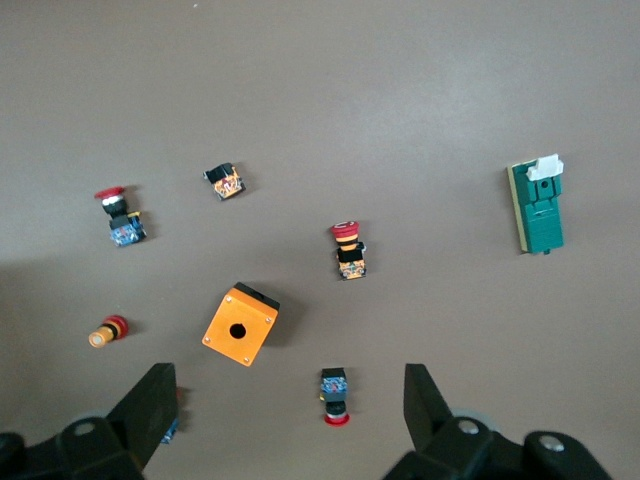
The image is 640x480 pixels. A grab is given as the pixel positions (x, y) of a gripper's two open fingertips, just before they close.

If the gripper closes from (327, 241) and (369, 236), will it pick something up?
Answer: Yes

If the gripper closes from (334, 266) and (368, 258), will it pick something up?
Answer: Yes

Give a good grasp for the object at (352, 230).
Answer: [[330, 253], [371, 244]]

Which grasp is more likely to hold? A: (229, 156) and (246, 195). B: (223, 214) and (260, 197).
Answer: A

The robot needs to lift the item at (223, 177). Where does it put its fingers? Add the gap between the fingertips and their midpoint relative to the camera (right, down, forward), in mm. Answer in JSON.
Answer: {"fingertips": [[210, 189], [247, 171]], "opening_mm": 57, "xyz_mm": [-128, -87, 527]}

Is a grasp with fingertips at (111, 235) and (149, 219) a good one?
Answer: Yes

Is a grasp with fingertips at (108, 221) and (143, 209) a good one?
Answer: Yes

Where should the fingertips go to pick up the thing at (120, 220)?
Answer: [[115, 184], [135, 245]]

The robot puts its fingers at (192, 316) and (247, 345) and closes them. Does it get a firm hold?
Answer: No

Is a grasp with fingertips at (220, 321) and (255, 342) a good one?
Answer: No

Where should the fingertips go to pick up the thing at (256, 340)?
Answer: [[214, 306], [272, 337]]

